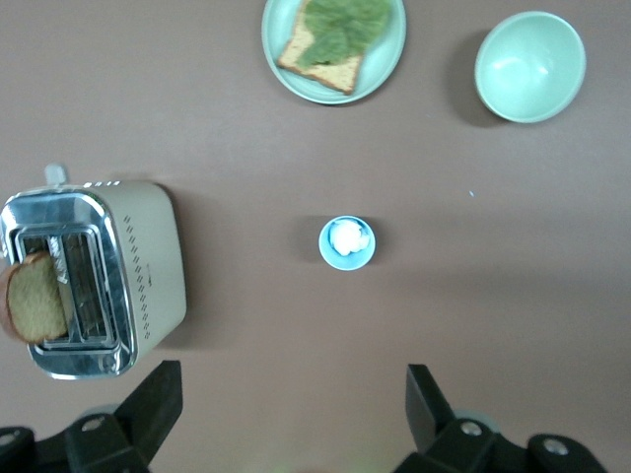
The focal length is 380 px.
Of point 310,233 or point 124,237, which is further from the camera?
point 310,233

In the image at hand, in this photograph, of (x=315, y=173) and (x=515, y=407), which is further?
(x=515, y=407)

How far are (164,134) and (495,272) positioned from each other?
0.569 metres

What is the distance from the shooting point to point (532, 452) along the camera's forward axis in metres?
0.098

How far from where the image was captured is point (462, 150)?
22.41 inches

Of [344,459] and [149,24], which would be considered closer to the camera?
[149,24]

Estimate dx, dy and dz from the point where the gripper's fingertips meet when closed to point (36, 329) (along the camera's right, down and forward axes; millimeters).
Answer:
(-322, 43, 283)

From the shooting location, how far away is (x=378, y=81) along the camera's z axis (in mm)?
543

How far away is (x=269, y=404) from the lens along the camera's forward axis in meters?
0.683

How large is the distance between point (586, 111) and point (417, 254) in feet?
1.029

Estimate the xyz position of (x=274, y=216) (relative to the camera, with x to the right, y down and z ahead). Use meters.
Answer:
(-0.071, -0.040, 0.617)

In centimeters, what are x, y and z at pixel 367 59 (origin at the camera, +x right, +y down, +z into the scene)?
(7.0, -26.2, 55.0)

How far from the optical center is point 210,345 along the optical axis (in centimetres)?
67.1

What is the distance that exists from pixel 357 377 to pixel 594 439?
407mm

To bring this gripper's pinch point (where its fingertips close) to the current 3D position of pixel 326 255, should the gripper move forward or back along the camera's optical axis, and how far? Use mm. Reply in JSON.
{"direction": "forward", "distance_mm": 420}

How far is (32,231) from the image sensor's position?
454 millimetres

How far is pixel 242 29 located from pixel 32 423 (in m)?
0.821

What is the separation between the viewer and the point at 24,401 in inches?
28.69

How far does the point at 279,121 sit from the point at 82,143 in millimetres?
331

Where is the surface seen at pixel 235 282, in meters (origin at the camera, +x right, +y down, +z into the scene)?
(-0.141, 0.070, 0.644)

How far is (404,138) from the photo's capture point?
0.574 meters

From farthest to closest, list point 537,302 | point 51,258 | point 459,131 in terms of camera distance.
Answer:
point 537,302, point 459,131, point 51,258

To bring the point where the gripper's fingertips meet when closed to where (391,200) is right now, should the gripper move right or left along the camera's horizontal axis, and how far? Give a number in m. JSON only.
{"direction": "right", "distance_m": 0.124}

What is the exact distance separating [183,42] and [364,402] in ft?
2.152

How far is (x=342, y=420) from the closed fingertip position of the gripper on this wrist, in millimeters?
574

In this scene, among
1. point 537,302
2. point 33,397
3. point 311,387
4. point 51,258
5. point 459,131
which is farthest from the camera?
point 33,397

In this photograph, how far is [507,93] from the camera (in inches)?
21.14
